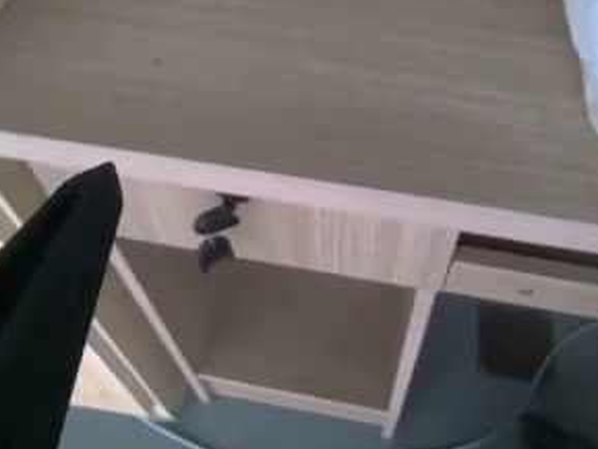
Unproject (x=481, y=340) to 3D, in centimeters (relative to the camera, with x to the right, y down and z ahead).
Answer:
(28.2, 18.0, 103.7)

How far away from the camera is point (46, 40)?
435 mm

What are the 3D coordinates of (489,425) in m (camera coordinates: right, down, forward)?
(0.276, 0.291, 0.974)

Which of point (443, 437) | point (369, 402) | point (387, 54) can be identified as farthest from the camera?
point (443, 437)

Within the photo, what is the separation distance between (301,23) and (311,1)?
0.075 feet

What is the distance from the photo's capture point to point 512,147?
0.382m

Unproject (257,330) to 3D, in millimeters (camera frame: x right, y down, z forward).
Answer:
(-56, 148, 944)

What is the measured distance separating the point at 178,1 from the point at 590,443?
0.844 m

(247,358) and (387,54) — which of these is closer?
(387,54)

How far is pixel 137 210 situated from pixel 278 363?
490 mm

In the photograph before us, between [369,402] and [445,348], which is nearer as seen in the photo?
[369,402]

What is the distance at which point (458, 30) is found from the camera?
0.430 metres

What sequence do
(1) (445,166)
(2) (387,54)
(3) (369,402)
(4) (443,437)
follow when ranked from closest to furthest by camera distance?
(1) (445,166)
(2) (387,54)
(3) (369,402)
(4) (443,437)

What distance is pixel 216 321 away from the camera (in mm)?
949

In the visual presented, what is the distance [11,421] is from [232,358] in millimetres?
852

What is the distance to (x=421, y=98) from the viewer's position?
1.320 feet

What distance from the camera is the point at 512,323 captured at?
3.451ft

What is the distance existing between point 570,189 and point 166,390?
0.699 meters

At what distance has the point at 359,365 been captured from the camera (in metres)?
0.914

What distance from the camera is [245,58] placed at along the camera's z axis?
0.421 metres

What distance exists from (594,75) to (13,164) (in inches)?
15.02

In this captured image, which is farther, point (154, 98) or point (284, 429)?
point (284, 429)

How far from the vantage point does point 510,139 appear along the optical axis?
0.386 metres
